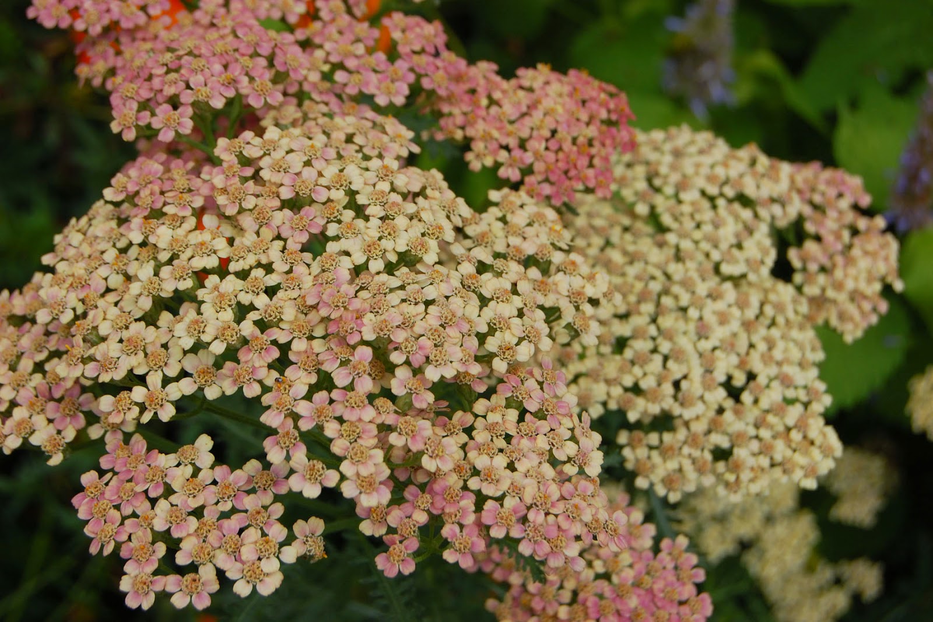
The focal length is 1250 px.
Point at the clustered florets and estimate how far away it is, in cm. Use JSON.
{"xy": [722, 309], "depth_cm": 19.3}
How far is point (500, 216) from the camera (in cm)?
18.4
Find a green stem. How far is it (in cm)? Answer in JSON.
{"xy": [235, 416], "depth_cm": 17.2}
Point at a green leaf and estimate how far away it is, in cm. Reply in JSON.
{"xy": [874, 139], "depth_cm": 24.9}
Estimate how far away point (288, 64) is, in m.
0.18
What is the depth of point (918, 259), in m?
0.23
